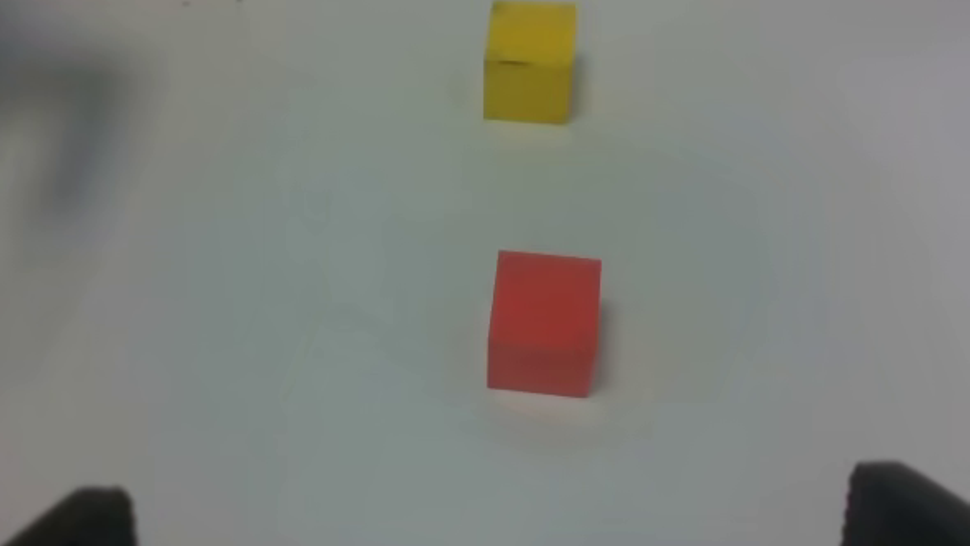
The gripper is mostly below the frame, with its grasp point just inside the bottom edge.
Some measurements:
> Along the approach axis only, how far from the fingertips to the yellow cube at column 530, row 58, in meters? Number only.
0.352
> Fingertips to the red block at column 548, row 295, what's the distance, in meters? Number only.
0.260
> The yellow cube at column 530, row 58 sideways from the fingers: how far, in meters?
0.045 right
